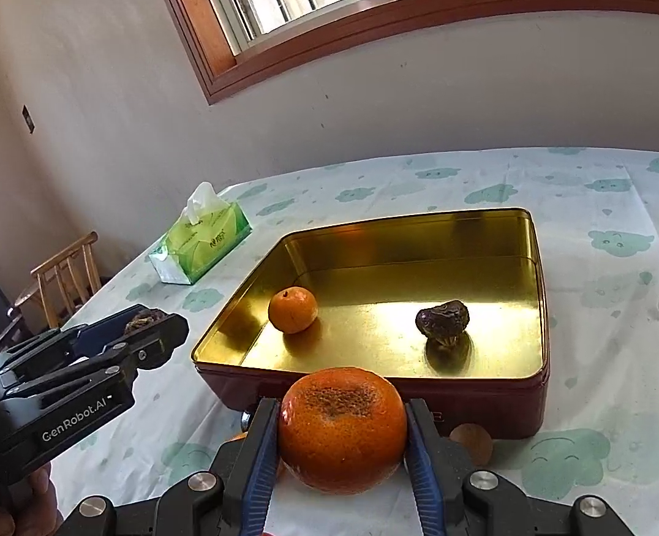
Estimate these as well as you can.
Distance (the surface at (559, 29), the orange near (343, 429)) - 67.7 cm
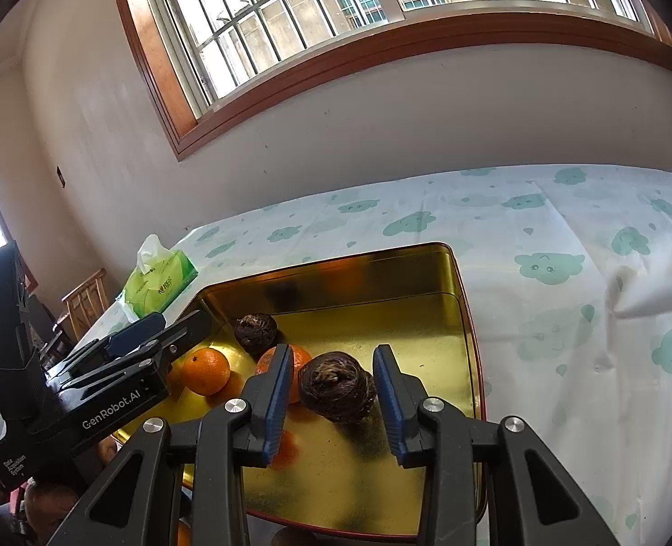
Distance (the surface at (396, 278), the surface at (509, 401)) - 12.5 cm
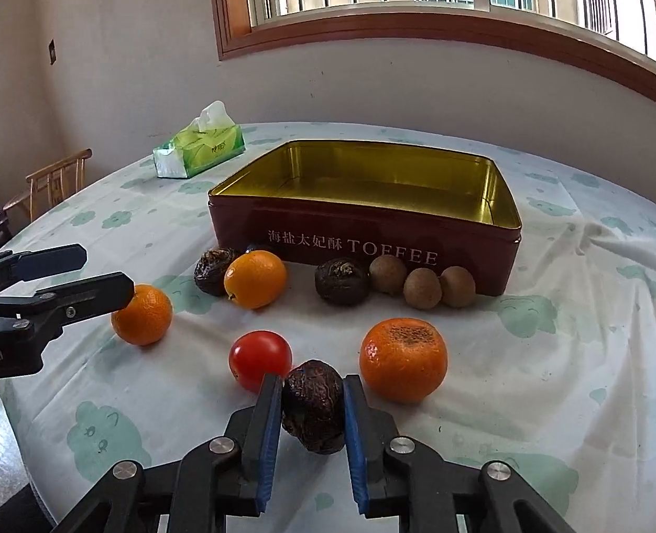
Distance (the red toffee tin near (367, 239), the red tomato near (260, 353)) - 10.7 cm
